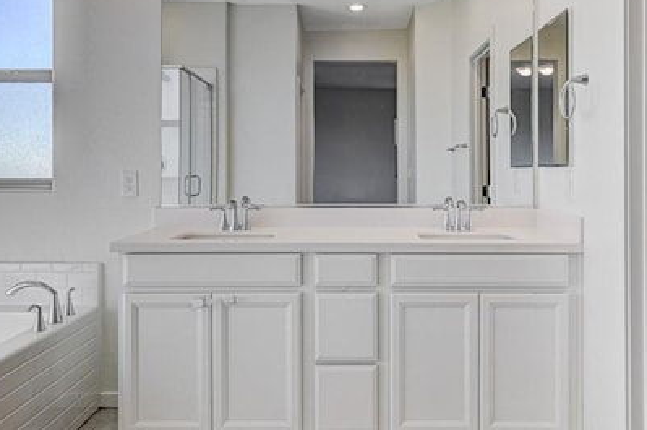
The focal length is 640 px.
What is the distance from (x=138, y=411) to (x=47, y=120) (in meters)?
1.46

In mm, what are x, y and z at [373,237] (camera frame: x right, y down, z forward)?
(200, 88, 2526)

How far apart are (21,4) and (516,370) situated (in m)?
2.74

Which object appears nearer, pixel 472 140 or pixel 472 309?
pixel 472 309

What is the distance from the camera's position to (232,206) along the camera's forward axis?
9.50ft

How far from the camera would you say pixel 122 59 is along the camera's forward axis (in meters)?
2.90

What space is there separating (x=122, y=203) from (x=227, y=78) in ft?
2.46

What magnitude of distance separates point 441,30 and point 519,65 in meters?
0.39

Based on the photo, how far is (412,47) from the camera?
2880 millimetres

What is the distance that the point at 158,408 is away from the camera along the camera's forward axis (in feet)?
7.93

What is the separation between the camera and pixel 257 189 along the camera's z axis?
2.93 m

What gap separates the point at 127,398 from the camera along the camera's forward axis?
95.4 inches

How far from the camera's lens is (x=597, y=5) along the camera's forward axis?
2103 millimetres

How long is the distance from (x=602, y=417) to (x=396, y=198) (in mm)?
1237

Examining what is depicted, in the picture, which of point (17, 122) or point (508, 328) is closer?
point (508, 328)

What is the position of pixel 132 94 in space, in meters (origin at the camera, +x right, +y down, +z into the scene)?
(-0.87, -0.55, 2.91)

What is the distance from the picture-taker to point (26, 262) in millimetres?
2977

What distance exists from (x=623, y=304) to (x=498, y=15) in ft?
4.85

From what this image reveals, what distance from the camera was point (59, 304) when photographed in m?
2.78

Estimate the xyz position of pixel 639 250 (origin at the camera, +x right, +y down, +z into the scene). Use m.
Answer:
(0.96, 0.11, 1.91)
